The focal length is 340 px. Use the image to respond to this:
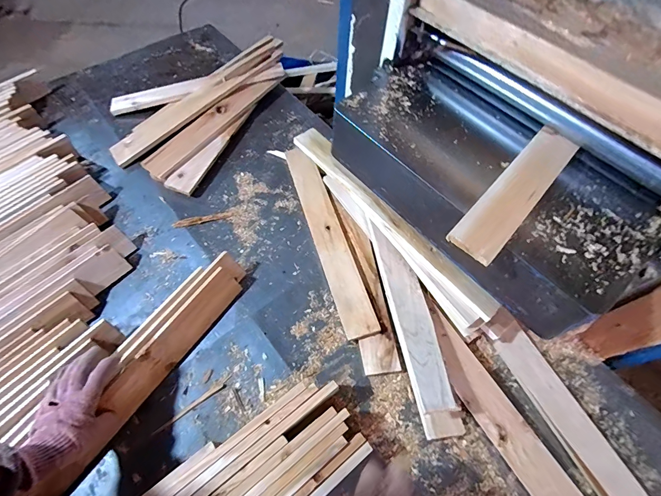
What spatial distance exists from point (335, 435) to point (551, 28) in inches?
25.80

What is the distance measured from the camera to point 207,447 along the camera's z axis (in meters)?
0.519

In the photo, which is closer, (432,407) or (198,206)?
(432,407)

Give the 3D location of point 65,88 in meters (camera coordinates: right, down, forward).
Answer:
(-0.782, -0.471, 0.995)

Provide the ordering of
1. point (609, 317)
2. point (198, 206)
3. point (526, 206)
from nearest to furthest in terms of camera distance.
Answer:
point (526, 206) < point (609, 317) < point (198, 206)

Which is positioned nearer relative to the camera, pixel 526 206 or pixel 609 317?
pixel 526 206

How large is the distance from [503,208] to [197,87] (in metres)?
0.875

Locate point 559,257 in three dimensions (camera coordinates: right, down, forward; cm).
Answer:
(32.6, 1.3, 48.0)

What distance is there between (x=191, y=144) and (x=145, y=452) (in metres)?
0.682

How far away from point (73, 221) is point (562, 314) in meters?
0.923

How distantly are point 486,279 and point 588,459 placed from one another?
0.355m

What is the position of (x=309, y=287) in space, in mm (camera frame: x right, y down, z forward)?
(-44, 84, 722)

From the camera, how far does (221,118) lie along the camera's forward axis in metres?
0.915

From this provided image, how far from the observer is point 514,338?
66.9 centimetres

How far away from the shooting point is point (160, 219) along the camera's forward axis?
2.619 feet

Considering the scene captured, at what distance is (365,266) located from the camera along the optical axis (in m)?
0.731

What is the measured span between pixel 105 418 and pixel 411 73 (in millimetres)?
828

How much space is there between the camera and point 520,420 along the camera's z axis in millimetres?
580

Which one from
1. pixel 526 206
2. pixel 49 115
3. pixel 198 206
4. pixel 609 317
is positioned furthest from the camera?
pixel 49 115

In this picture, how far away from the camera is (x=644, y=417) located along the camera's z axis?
0.612 m

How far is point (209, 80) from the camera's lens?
0.966 m

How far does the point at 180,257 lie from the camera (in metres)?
0.748

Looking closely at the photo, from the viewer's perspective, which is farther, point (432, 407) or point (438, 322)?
point (438, 322)
